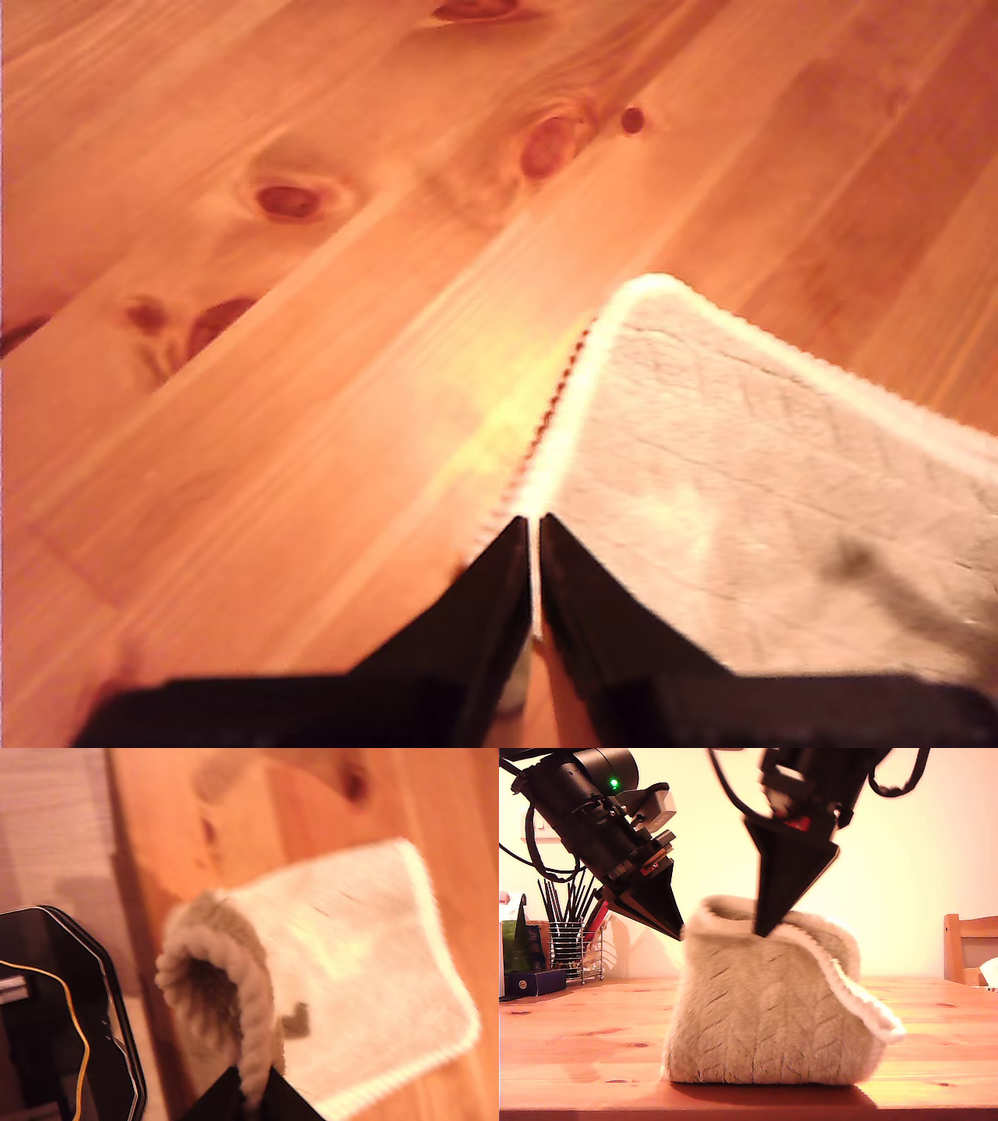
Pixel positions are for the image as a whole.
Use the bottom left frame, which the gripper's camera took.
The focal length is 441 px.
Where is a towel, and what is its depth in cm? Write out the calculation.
Pixel: (354, 961)
Opposite edges: (310, 859), (400, 1086)
Apparent size = sqrt((400 - 310)^2 + (1086 - 859)^2) = 244 px
True size: about 15.2 cm
Depth = focal length * true size / apparent size = 441 * 15.2 / 244 = 27.5 cm
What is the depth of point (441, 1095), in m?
0.28
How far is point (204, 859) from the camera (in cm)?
26.3
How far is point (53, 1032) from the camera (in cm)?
83.8
